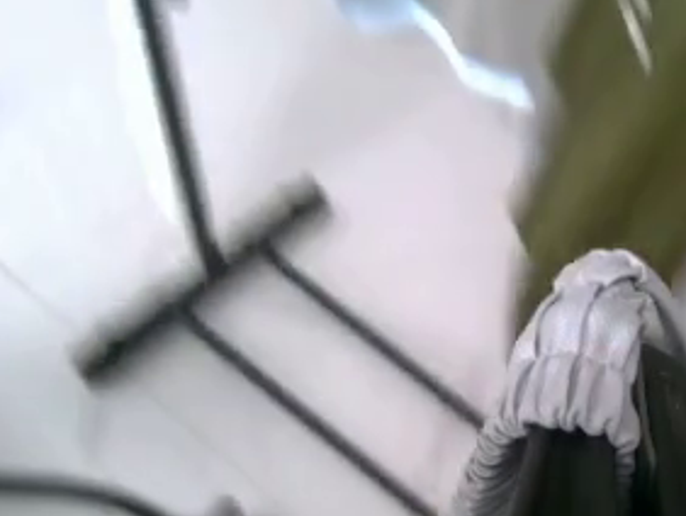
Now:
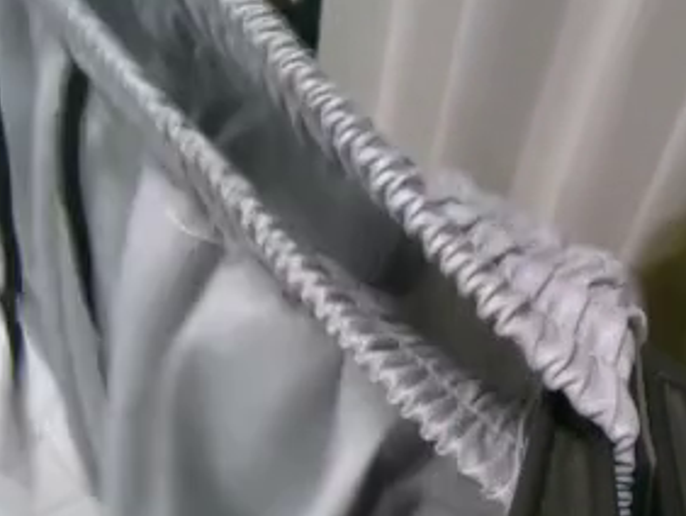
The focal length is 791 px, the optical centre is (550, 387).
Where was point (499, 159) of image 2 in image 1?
out of view
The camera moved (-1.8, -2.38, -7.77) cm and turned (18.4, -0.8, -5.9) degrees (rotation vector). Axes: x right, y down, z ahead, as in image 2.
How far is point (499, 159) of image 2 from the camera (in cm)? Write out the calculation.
In image 1: out of view, so can't triangulate
Estimated depth ≈ 138.4 cm
